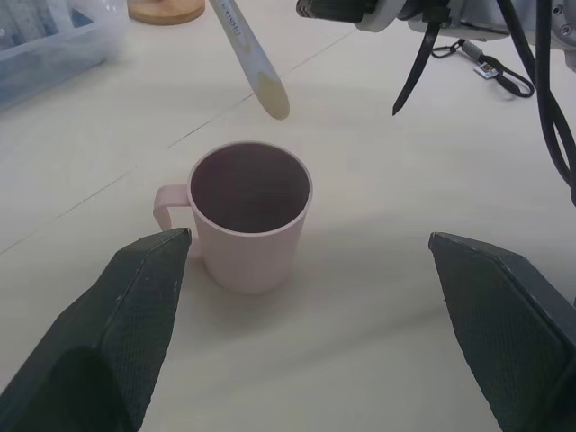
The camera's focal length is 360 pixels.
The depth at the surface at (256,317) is 27.8 cm.
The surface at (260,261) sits 23.8 cm from the camera.
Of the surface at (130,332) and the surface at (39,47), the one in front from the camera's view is the surface at (130,332).
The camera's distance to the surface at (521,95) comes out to 46.8 cm.
